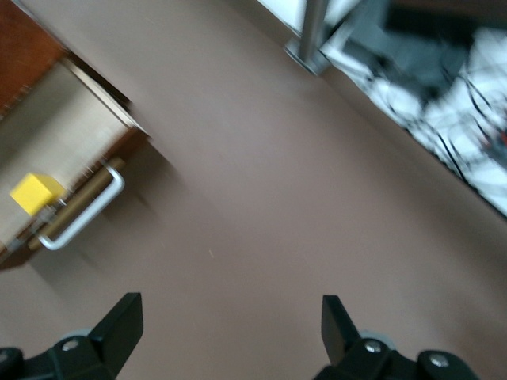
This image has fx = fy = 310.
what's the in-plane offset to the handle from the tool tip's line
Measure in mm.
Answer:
Approximately 212 mm to the left and 27 mm up.
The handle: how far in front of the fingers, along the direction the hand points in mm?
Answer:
336 mm in the pointing direction.
